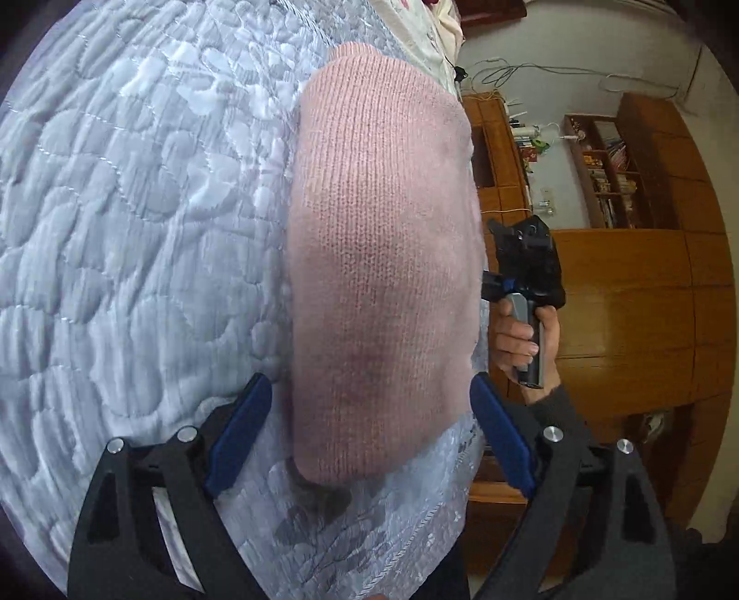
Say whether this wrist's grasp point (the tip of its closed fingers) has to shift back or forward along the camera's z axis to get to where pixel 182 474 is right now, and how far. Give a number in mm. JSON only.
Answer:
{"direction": "back", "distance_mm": 82}

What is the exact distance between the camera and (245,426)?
81mm

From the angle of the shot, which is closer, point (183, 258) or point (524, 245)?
point (183, 258)

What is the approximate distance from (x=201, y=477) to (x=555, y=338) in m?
0.380

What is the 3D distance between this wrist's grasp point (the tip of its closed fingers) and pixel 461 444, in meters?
0.315

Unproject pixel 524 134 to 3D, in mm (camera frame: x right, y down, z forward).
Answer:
(1105, -1217, 1559)

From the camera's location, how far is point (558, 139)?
1832 mm

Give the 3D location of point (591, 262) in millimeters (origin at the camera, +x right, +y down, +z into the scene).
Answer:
(1290, -234, 1278)

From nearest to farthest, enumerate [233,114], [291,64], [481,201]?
1. [233,114]
2. [291,64]
3. [481,201]

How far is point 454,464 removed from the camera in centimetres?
31.3

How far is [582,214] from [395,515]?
8.211 ft

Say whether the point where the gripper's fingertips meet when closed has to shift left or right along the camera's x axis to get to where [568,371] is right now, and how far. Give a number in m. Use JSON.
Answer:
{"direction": "right", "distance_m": 1.124}

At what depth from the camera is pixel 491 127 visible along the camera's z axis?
161.3 cm

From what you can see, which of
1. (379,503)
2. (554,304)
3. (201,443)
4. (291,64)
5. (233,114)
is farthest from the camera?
(554,304)

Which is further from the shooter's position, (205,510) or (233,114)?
(233,114)

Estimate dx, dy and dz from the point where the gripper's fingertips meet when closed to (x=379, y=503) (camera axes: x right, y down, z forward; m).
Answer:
(0.006, 0.095, 0.020)

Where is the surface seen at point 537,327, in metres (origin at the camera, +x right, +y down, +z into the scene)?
(0.205, 0.031, 0.306)

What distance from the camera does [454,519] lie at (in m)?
0.328

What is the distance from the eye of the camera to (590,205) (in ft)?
5.477

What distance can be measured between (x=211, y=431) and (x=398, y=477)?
5.99 inches

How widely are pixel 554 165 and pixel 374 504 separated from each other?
275.0cm

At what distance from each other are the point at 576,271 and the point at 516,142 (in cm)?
108.0

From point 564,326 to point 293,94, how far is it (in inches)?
66.40

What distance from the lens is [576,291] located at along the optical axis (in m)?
1.320

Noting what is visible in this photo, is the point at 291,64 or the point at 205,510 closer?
the point at 205,510

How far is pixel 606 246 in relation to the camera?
123.6 cm

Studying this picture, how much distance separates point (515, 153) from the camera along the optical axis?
1.539m
